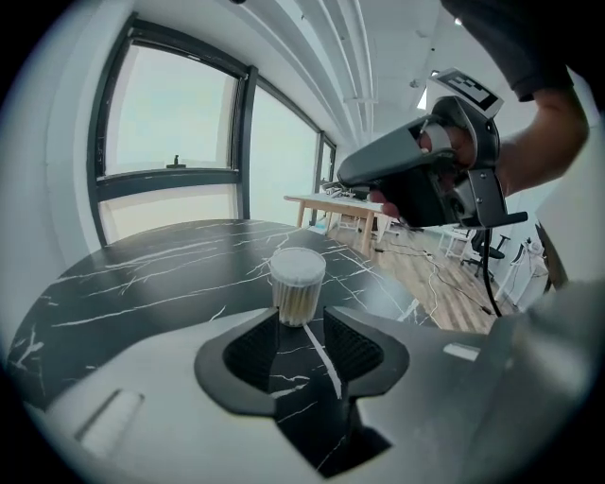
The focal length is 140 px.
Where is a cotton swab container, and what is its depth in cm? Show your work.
Pixel: (297, 267)
Edges: (272, 287), (320, 287)
Apparent size = 320 - 272 = 48 px
Actual size ~ 4.6 cm
Distance = focal length * actual size / apparent size = 140 * 4.6 / 48 = 13.4 cm
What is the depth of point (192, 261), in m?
0.244
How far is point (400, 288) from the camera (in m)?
0.213
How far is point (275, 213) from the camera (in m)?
1.574
